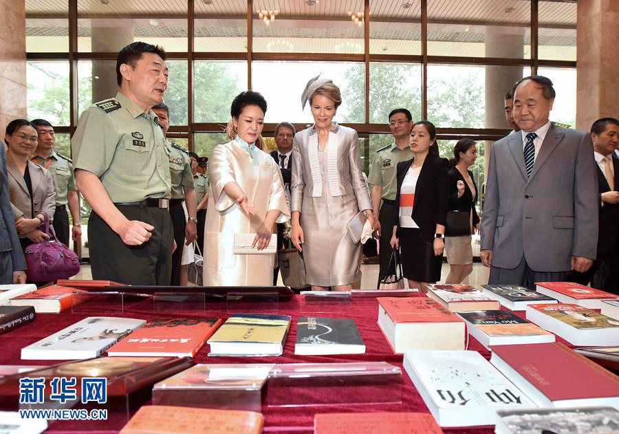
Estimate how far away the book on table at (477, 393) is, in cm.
65.6
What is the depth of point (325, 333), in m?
0.916
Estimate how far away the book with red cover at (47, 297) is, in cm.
121.6
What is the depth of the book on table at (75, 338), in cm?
89.1
